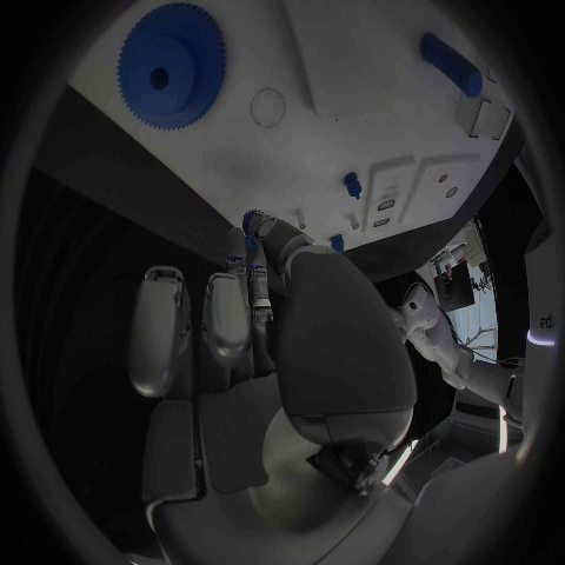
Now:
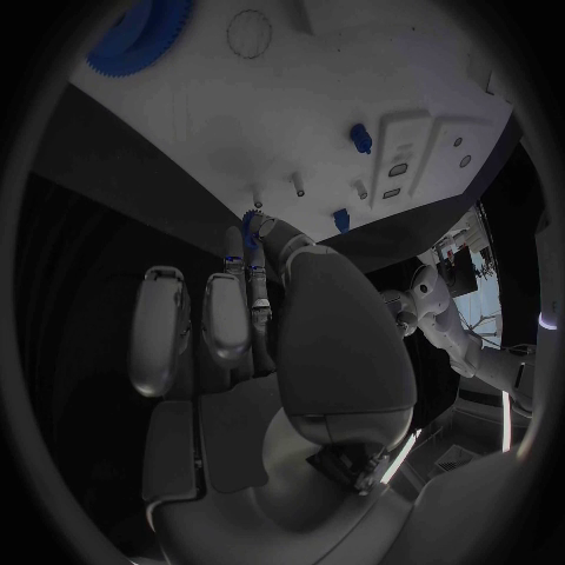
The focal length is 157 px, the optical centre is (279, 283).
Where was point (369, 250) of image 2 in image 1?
[364, 266]
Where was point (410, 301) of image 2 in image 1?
[400, 317]
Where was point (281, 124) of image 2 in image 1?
[289, 175]
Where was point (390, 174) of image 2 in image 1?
[379, 209]
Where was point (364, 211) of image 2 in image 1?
[357, 235]
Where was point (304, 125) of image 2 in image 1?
[307, 175]
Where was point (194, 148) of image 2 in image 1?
[219, 188]
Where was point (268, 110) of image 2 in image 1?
[279, 165]
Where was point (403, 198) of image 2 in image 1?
[392, 225]
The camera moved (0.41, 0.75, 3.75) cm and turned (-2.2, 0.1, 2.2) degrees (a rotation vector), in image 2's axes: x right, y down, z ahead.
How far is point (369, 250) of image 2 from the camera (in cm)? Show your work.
Same point in image 1: (364, 266)
Lens distortion: too large to triangulate
Depth ≈ 36.8 cm
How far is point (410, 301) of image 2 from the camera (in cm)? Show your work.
Same point in image 1: (400, 317)
Lens distortion: too large to triangulate
Depth ≈ 26.9 cm
